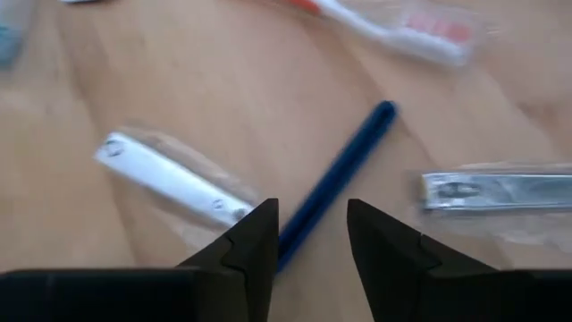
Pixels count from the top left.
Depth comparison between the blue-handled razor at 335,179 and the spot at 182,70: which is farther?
The spot at 182,70
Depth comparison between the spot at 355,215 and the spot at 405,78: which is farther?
The spot at 405,78
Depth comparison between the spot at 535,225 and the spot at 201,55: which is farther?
The spot at 201,55
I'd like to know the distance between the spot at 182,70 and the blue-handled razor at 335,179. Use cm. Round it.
10 centimeters
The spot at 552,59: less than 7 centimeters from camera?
Nope
